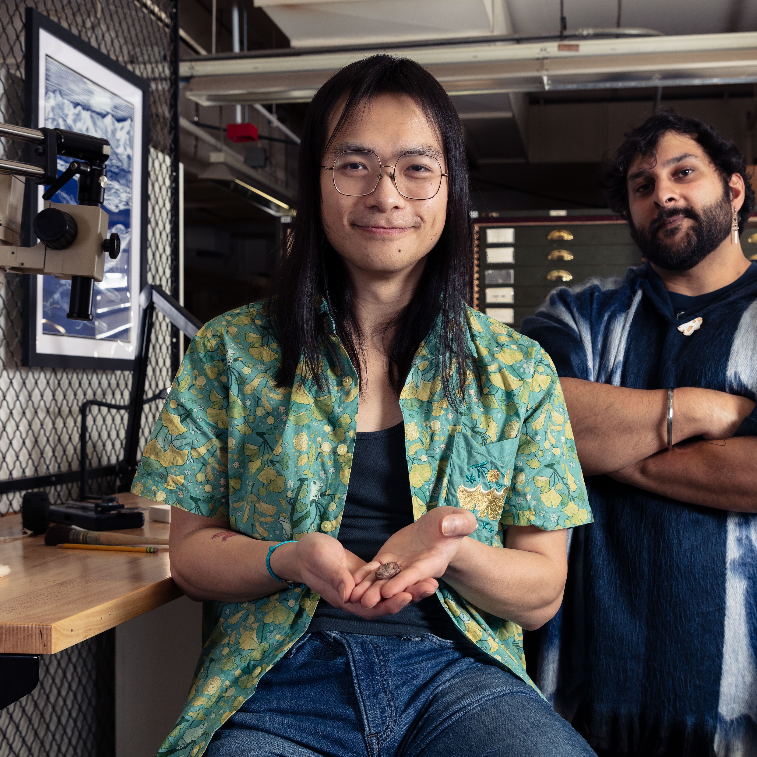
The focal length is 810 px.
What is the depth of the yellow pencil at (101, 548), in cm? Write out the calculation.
Edges: (57, 546), (159, 550)
True size parallel to the image plane ≈ 18.2 cm
Size in the image = √((159 − 57)² + (550 − 546)²) = 102 px
Depth = focal length × true size / size in the image = 810 × 18.2 / 102 = 144.5 cm
